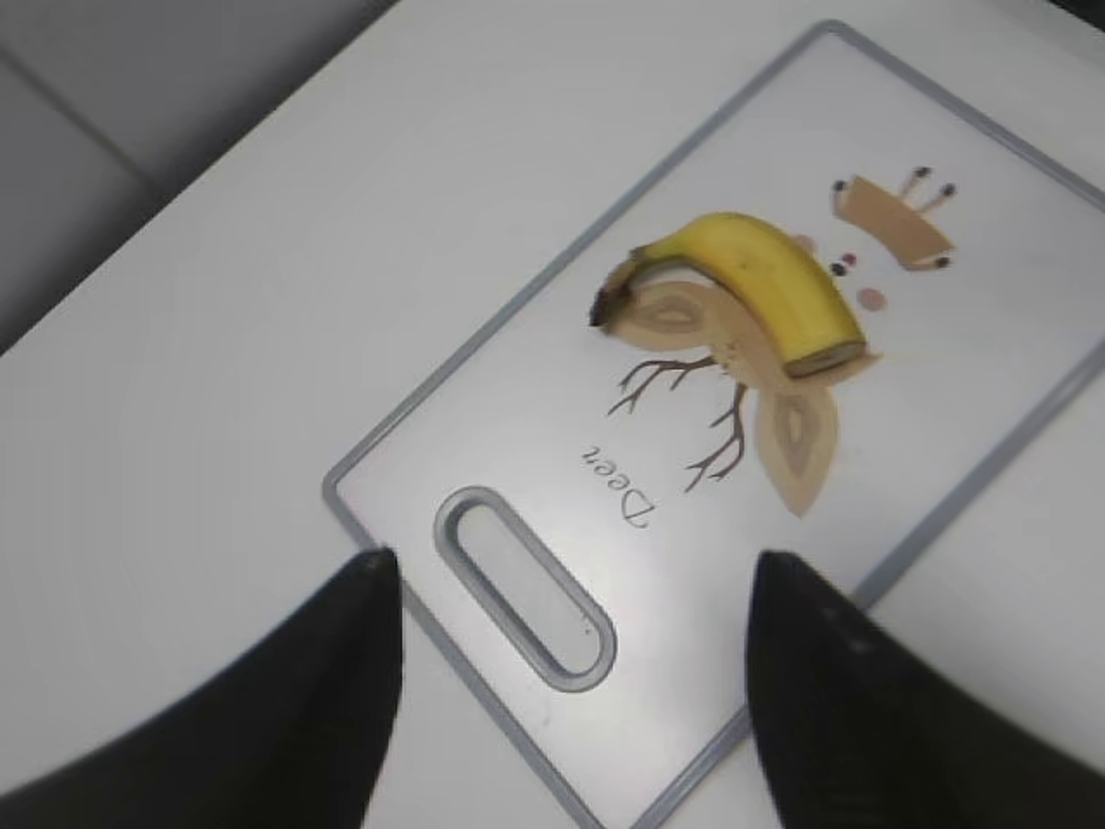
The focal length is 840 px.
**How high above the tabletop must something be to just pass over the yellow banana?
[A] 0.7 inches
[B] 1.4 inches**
[B] 1.4 inches

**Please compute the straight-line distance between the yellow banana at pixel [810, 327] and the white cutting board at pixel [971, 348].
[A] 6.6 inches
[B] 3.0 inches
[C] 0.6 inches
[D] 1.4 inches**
[B] 3.0 inches

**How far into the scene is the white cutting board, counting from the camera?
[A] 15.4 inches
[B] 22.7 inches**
[A] 15.4 inches

